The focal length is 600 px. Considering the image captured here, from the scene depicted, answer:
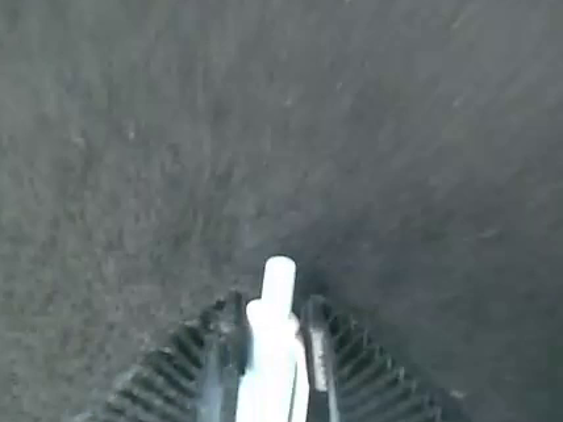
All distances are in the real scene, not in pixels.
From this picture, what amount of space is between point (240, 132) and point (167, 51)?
2.1cm

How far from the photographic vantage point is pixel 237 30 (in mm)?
118

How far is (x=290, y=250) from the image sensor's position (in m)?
0.130

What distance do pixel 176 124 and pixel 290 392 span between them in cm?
6.2

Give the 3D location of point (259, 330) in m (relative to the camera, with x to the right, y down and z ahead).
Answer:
(-0.005, 0.025, 0.124)

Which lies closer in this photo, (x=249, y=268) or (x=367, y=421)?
(x=367, y=421)

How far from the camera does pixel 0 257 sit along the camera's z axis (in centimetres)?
13.2

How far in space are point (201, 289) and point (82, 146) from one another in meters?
0.039

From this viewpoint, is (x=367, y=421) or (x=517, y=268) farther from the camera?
(x=517, y=268)

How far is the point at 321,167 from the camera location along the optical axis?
0.409 feet

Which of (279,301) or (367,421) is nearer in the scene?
(367,421)

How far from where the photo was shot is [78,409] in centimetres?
14.2

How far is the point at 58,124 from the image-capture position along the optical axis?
124 mm

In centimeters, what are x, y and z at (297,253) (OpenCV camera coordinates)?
(0.4, 0.9, 13.0)

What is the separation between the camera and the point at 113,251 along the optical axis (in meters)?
0.131

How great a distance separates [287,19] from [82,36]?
0.040m

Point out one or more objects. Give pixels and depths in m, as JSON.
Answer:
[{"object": "white pen", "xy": [270, 359], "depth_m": 0.125}]

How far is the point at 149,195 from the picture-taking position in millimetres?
127
